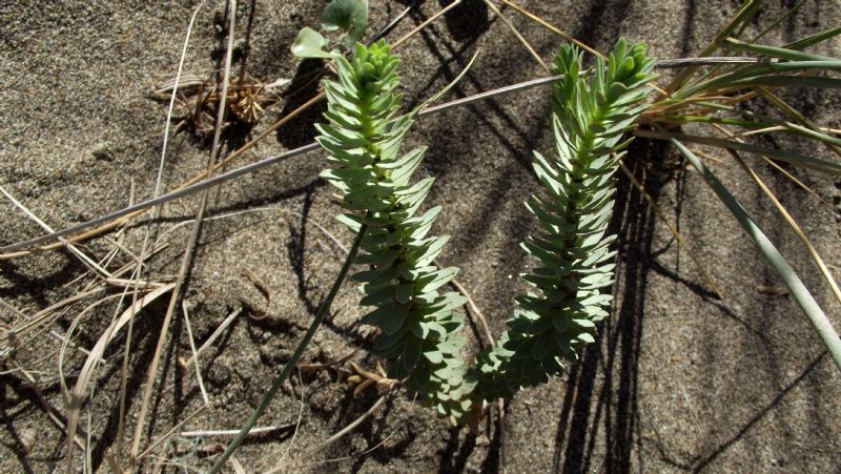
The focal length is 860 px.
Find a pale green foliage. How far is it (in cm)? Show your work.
Position in the image: (393, 230)
Opposite edges: (355, 47), (440, 413)
Apparent size = √((440 − 355)² + (413 − 47)²) = 376 px
True size ≈ 15.5 cm
Distance from the camera = focal length × true size / apparent size = 860 × 15.5 / 376 = 35.5 cm
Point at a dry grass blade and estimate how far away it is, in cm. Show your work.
Position in the image: (673, 230)
Opposite edges: (619, 161), (723, 299)
Apparent size = √((723 − 619)² + (299 − 161)²) = 173 px
True size ≈ 9.3 cm
Distance from the camera = focal length × true size / apparent size = 860 × 9.3 / 173 = 46.2 cm
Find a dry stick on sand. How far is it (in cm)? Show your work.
Position in the image: (195, 352)
Opposite edges: (182, 301), (206, 404)
Apparent size = √((206 − 182)² + (404 − 301)²) = 106 px
True size ≈ 5.5 cm
Distance from the camera = focal length × true size / apparent size = 860 × 5.5 / 106 = 44.6 cm
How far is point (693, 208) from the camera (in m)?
0.472
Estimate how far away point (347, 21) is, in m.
0.463
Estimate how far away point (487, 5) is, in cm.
48.9
